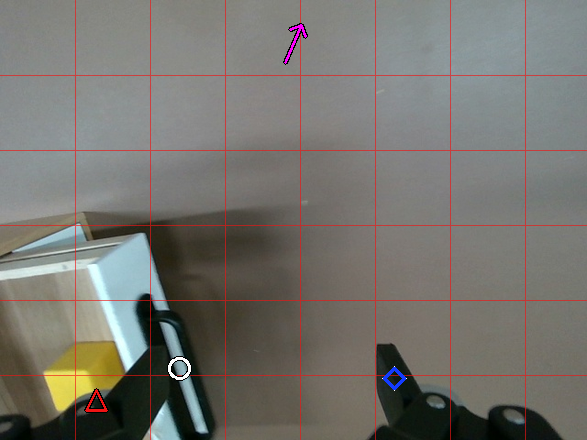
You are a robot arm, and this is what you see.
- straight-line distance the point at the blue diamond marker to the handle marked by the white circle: 29.8 cm
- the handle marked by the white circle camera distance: 35.8 cm
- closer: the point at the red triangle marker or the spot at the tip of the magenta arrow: the point at the red triangle marker
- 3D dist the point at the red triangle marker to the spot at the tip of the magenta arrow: 39.1 cm
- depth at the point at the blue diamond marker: 12.0 cm
